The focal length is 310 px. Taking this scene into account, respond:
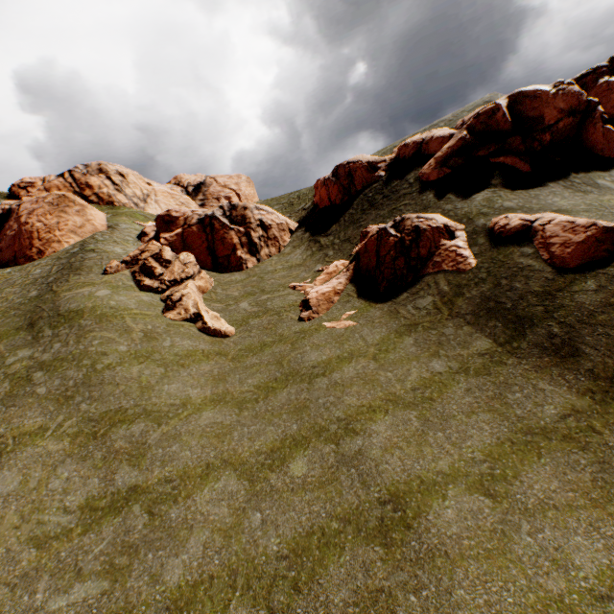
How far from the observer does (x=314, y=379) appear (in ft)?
42.8

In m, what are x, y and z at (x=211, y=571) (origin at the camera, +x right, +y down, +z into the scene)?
(-2.45, 6.79, 7.88)

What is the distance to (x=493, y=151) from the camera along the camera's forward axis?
64.5 ft

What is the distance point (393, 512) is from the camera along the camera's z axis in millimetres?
8016

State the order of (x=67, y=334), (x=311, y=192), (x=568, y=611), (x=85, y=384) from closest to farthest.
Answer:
(x=568, y=611), (x=85, y=384), (x=67, y=334), (x=311, y=192)

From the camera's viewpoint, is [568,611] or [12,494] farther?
[12,494]

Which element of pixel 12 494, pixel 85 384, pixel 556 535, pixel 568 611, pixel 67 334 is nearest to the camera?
pixel 568 611

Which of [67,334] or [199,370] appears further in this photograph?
[67,334]

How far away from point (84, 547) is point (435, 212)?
2168 cm

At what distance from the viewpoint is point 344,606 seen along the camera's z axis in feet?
22.4

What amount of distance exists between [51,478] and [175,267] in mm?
13892

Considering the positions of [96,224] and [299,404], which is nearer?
[299,404]

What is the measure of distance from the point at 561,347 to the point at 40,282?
28305mm

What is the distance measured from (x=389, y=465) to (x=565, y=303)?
29.7ft

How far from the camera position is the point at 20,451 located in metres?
11.0

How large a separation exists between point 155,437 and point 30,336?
1012 cm

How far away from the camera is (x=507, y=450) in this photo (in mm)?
8844

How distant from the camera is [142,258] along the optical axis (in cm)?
2158

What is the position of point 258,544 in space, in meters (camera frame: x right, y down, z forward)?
(-1.30, 6.36, 8.23)

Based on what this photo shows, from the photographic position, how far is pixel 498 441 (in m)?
9.12

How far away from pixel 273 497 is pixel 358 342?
762 centimetres

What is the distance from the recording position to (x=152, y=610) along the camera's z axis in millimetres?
7406

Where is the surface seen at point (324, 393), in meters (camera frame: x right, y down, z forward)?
(0.71, 3.46, 12.23)
